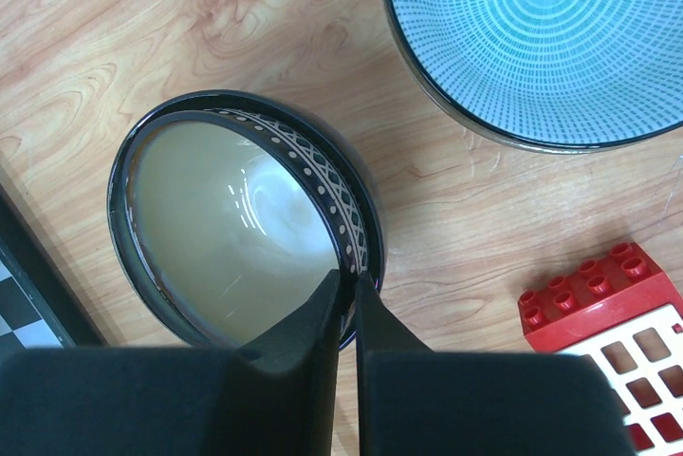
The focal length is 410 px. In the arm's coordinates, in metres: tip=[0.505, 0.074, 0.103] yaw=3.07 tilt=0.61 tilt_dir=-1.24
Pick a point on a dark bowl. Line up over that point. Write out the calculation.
Dark bowl: pixel (223, 228)
Spot straight below the gripper: (393, 219)
Offset right in the picture ~ -0.067 m
Offset up in the picture ~ 0.007 m (measured parallel to the ground, though from here the point appears below the landing spot)
Picture right, in the arm's axes = (cos(yaw), sin(yaw)) = (cos(3.07), sin(3.07)) = (-0.997, 0.072)
Picture up, in the arm's axes = (-sin(yaw), cos(yaw)) = (-0.072, -0.997)
Move = offset right * picture right + offset up * picture up = -0.067 * (-0.997, 0.072) + 0.007 * (-0.072, -0.997) = (0.066, -0.012) m
New position = tip + move = (0.505, 0.074) + (0.066, -0.012) = (0.571, 0.062) m
Distance to move = sqrt(0.066**2 + (-0.012)**2) = 0.067 m
Already lined up (within 0.02 m)? 0.067 >= 0.02, so no
